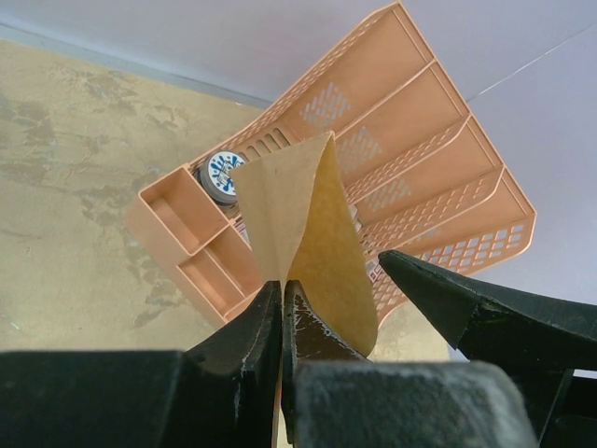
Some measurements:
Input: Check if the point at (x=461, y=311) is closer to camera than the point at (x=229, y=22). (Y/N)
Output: Y
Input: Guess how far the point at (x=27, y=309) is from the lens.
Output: 0.352 metres
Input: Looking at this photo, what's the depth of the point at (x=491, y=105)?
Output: 0.715 metres
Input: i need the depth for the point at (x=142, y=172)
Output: 0.463 metres
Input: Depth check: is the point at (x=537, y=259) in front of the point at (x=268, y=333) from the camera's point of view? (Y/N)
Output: N
